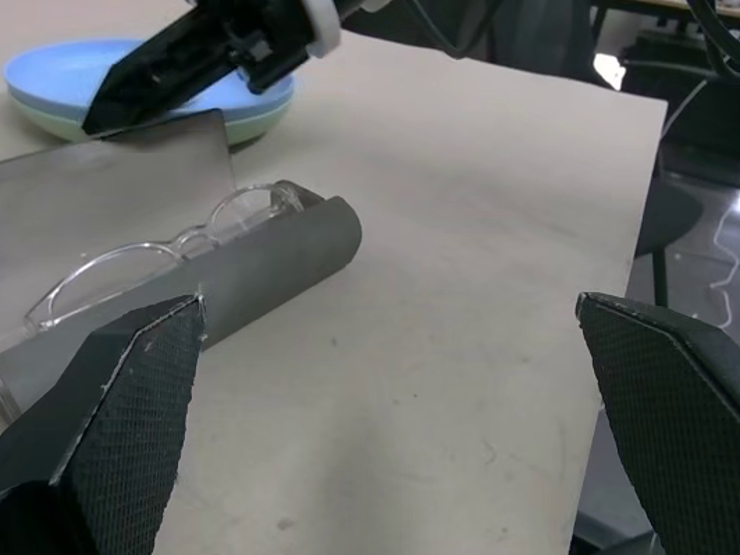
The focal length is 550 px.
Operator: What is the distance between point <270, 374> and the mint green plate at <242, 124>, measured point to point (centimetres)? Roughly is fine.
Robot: 21 centimetres.
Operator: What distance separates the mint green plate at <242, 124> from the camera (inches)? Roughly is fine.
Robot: 14 inches.
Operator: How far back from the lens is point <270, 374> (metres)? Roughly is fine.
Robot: 0.21 metres.
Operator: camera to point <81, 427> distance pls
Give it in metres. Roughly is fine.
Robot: 0.06 metres.
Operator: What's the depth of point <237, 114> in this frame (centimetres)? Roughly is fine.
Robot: 35 centimetres.
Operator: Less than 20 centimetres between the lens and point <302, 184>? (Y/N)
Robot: N.
